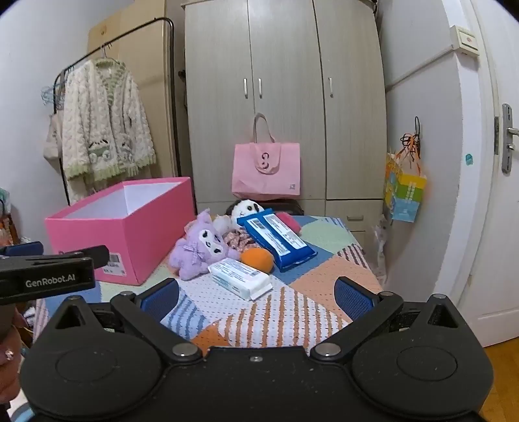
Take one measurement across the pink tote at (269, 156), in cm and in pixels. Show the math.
Actual size: about 31.5 cm
Edge pixels: (234, 156), (299, 156)
Apparent size = 299 - 234 = 65 px
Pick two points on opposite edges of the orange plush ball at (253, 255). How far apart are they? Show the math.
Actual size: about 4.9 cm
Edge pixels: (243, 251), (273, 264)
Apparent size = sqrt((273 - 243)^2 + (264 - 251)^2) = 33 px
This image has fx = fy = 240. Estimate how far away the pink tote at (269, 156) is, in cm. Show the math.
Depth = focal length * actual size / apparent size = 240 * 31.5 / 65 = 116.3 cm
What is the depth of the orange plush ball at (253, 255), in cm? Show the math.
Depth = focal length * actual size / apparent size = 240 * 4.9 / 33 = 35.6 cm
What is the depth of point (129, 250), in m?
0.311
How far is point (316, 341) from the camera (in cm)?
23.5
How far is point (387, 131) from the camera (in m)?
1.119
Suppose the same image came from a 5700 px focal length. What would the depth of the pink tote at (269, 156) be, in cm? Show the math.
Depth = focal length * actual size / apparent size = 5700 * 31.5 / 65 = 2762.3 cm
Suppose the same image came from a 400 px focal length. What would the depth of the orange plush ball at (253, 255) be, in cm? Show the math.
Depth = focal length * actual size / apparent size = 400 * 4.9 / 33 = 59.4 cm
